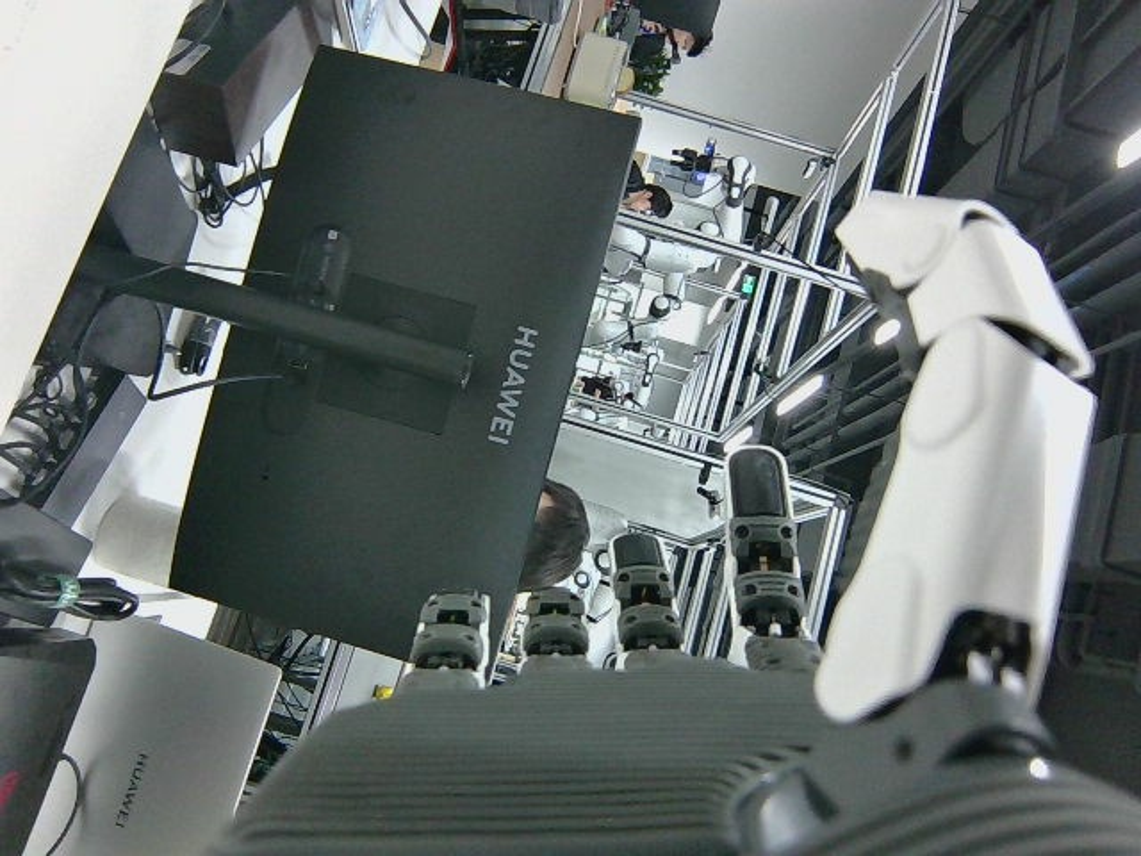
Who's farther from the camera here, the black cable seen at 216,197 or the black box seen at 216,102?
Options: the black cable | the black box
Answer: the black cable
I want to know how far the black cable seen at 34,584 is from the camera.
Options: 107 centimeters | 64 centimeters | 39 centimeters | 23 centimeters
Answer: 64 centimeters
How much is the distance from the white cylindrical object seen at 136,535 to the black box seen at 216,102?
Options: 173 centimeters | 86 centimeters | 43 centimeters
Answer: 43 centimeters
